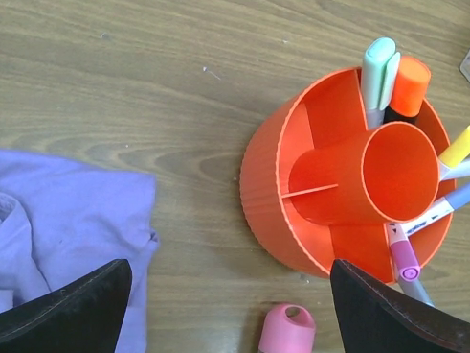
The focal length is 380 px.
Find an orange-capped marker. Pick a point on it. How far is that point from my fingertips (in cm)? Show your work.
Where the fingertips would meet: at (229, 268), depth ≈ 14.9 cm
Orange-capped marker: at (412, 82), depth ≈ 23.6 cm
Ahead = object depth - fingertip depth = 23.6 - 14.9 = 8.7 cm
Right of the fingertips ≈ 11.2 cm
Down from the fingertips ≈ -10.7 cm
Straight-line distance = √(ahead² + right² + down²) = √(8.7² + 11.2² + (-10.7)²) = 17.8 cm
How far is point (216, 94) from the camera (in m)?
0.314
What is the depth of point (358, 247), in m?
0.283
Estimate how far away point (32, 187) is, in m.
0.251
